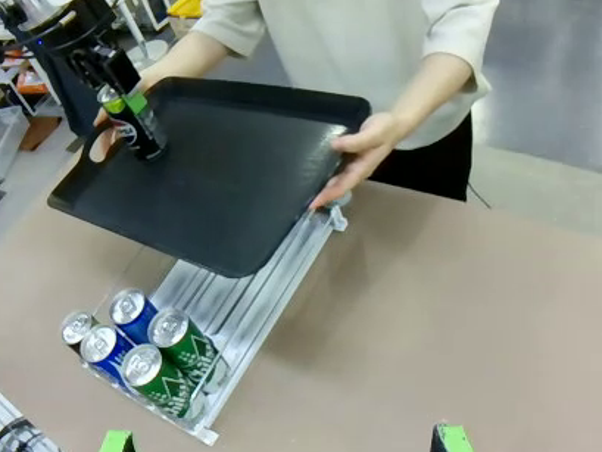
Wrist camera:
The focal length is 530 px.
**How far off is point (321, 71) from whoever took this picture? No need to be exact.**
roughly 0.91 m

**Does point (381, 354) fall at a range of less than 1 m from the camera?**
yes

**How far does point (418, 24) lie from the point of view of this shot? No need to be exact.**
roughly 0.77 m

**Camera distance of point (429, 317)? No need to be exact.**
roughly 0.66 m

